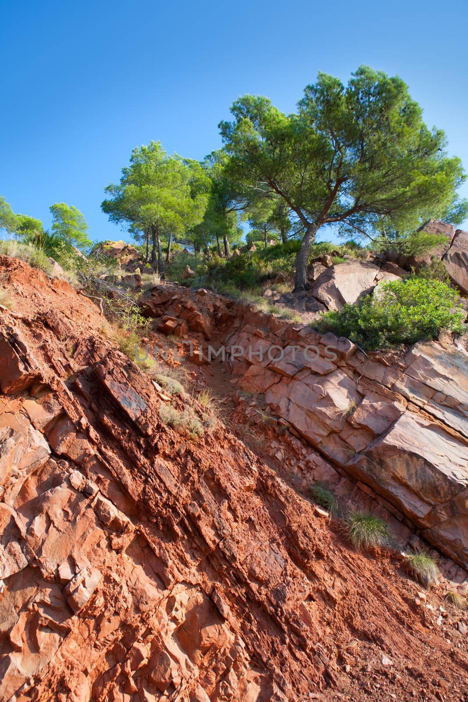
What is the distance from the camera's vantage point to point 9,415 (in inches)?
190

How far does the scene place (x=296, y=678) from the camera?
462 centimetres

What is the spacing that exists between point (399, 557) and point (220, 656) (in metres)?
3.55

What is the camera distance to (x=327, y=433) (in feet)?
25.1

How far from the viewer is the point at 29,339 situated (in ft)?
19.5

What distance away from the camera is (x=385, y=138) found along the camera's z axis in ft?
37.8

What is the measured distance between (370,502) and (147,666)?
4.75 m

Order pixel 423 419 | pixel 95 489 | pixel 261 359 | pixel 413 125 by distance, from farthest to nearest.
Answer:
pixel 413 125, pixel 261 359, pixel 423 419, pixel 95 489

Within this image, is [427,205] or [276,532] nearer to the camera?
[276,532]

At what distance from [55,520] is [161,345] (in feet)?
18.5

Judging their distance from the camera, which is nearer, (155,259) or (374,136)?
(374,136)

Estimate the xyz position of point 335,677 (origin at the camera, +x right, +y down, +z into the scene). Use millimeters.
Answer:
(1368, 4403, 4715)

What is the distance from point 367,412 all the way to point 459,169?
937 cm

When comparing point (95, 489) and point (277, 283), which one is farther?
point (277, 283)

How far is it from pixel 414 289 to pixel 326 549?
665 centimetres

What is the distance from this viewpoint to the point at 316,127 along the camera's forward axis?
12.2m

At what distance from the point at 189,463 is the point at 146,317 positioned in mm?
5887

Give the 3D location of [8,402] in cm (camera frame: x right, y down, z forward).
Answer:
(-318, 73, 494)

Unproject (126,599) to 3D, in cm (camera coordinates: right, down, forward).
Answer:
(-135, 314, 441)

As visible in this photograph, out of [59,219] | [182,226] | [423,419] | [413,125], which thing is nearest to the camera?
[423,419]

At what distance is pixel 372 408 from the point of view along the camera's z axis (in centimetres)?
770

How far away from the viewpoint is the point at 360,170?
11.9 meters

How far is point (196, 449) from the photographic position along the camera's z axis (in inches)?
242
